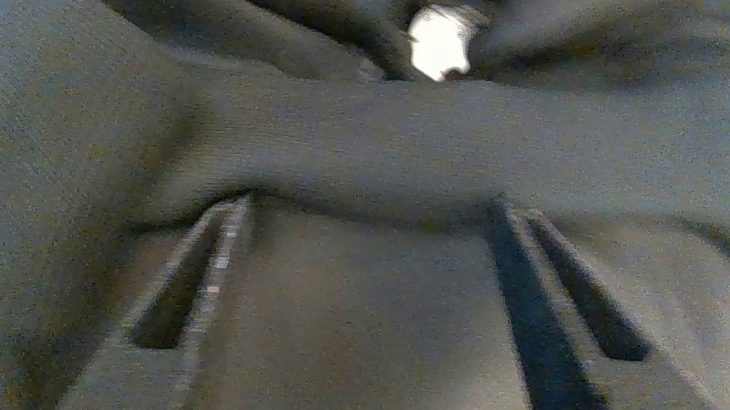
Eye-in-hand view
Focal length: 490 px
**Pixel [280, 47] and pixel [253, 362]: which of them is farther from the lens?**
pixel [280, 47]

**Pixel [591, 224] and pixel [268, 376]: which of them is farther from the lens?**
pixel [591, 224]

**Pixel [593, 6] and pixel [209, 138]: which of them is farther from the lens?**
pixel [593, 6]

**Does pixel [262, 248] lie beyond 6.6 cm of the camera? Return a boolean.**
true

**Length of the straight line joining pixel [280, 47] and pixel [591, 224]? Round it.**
11 cm

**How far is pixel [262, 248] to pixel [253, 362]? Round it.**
3 cm

